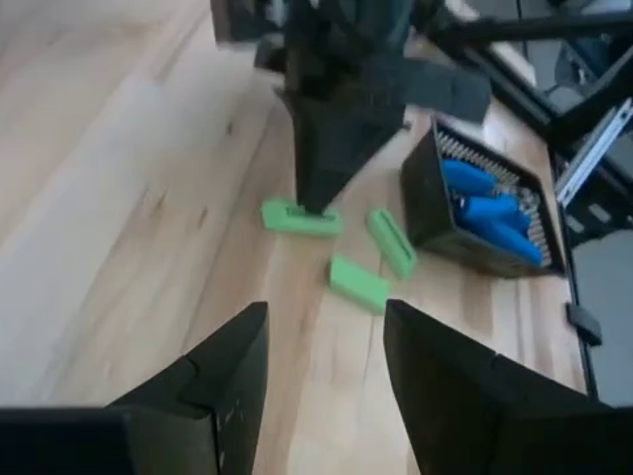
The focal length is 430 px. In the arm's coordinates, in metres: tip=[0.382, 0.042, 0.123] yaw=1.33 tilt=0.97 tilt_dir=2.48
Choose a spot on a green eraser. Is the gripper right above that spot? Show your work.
Green eraser: pixel (356, 282)
Going straight down, the gripper lands at: (173, 395)
Gap right in the image: about 0.116 m
Gap up in the image: about 0.084 m
Image right, in the arm's axes = (cos(yaw), sin(yaw)) = (cos(1.33), sin(1.33)) = (0.238, 0.971)
Image up, in the arm's axes = (-sin(yaw), cos(yaw)) = (-0.971, 0.238)
Move = gap right * image right + gap up * image up = 0.116 * (0.238, 0.971) + 0.084 * (-0.971, 0.238) = (-0.054, 0.133) m
Target = tip + move = (0.382, 0.042) + (-0.054, 0.133) = (0.328, 0.175) m
Distance to move = sqrt((-0.054)^2 + 0.133^2) = 0.144 m
Lined up (within 0.02 m)? 0.144 >= 0.02, so no
